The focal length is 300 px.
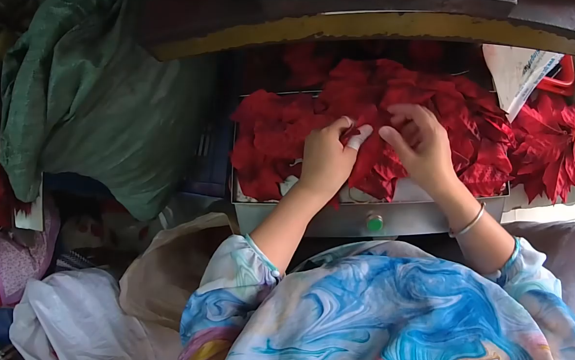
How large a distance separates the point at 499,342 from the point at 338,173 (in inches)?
11.33

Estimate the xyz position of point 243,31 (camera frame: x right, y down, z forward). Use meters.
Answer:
(-0.044, -0.130, 0.242)

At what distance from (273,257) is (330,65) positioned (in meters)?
0.338

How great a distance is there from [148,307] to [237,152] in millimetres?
482

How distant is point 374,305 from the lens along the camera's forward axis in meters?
0.281

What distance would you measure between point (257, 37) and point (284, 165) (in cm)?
29.2

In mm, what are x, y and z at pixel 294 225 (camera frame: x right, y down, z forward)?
(8, 60, 395)

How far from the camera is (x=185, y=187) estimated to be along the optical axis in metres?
0.719

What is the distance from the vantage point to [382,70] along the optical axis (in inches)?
18.23

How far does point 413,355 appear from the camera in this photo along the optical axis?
0.202 m

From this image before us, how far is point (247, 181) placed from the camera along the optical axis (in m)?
0.514

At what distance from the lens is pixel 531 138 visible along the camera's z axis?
0.398 metres

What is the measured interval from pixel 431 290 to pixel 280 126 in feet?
1.160

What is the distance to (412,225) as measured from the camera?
51.3 cm

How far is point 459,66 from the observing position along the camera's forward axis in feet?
1.534

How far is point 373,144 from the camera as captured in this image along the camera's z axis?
0.403 m

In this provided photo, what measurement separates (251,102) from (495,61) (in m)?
0.456

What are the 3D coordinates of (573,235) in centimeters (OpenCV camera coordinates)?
(54.1, 12.9, 37.3)
